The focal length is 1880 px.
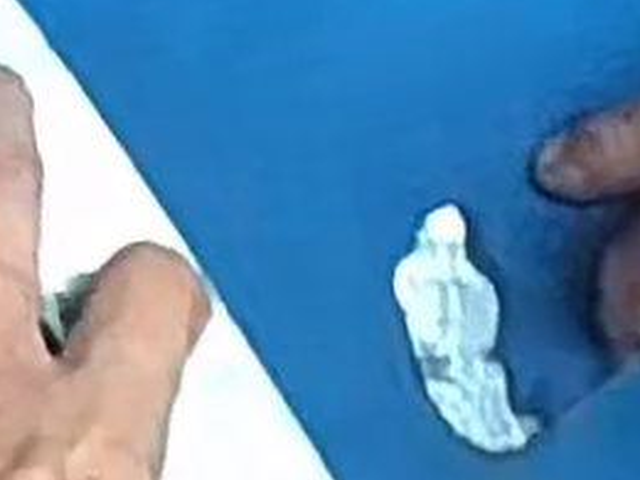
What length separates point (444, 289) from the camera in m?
0.392

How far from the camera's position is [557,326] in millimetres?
394

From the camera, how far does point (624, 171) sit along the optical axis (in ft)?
1.219

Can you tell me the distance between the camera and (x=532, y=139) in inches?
15.53

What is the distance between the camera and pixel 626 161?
0.371 metres

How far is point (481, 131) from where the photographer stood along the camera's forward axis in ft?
1.292

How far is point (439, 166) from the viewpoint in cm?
39.3

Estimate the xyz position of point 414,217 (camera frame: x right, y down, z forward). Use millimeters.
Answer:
(19, -5, 392)

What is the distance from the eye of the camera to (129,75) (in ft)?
1.249

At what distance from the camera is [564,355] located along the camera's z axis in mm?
394
